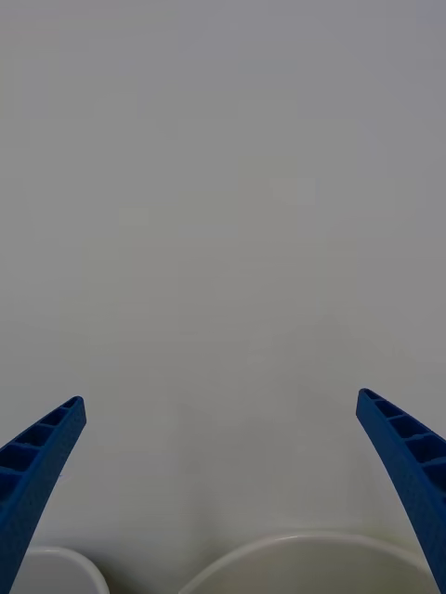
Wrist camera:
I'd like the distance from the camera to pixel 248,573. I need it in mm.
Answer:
Close to 246 millimeters.
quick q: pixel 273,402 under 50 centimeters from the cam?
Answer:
yes
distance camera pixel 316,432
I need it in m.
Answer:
0.231 meters.
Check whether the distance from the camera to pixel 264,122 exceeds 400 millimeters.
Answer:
no
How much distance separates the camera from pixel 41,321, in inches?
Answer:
Depth: 10.2 inches.
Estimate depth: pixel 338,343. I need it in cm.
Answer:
22.3 centimeters, roughly.
